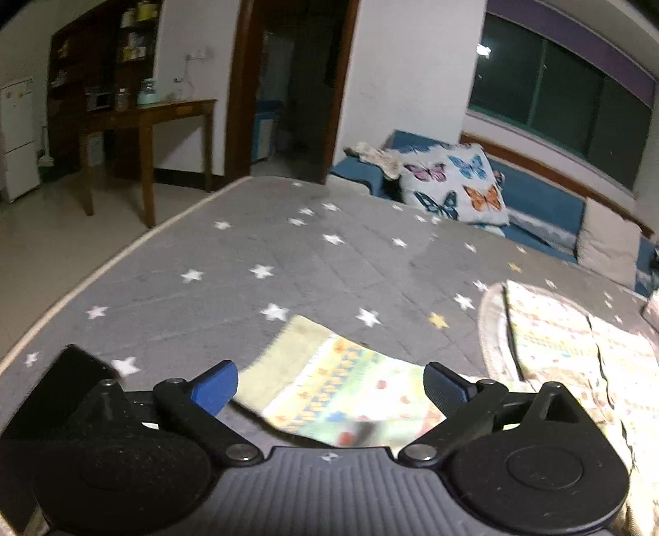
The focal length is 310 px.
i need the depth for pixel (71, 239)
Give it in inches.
Somewhere near 61.2 inches.
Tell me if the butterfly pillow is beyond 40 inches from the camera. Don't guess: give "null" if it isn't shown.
yep
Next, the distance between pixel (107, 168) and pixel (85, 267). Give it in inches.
Around 93.8 inches, point to point.
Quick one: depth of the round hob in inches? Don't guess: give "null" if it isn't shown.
null
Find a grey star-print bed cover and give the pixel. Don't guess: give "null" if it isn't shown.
(247, 264)
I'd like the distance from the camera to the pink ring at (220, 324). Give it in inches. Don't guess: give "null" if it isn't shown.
null
